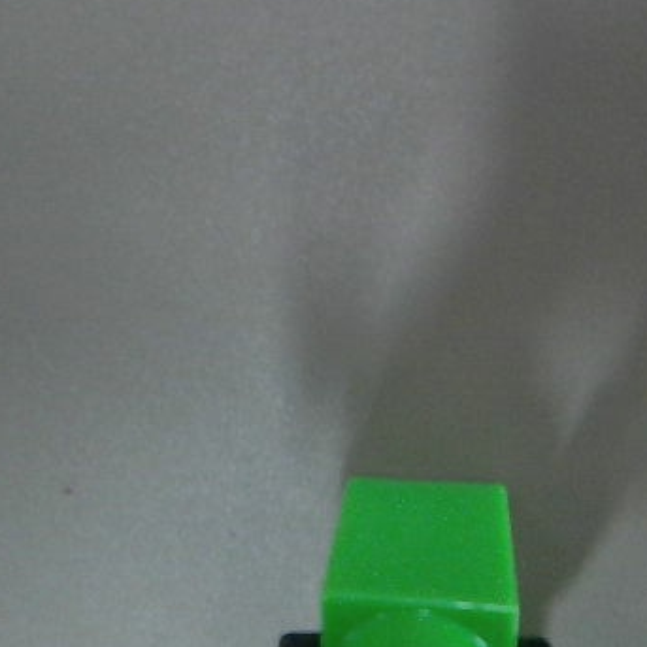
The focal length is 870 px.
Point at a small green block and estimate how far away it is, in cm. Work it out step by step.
Position in the image: (423, 581)
Edges: (329, 572), (514, 572)
Apparent size = 514 - 329 = 185 px
Real size ≈ 2.9 cm
Depth = focal length * real size / apparent size = 870 * 2.9 / 185 = 13.6 cm
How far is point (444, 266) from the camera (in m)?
0.165
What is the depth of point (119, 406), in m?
0.180
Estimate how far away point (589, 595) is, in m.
0.175
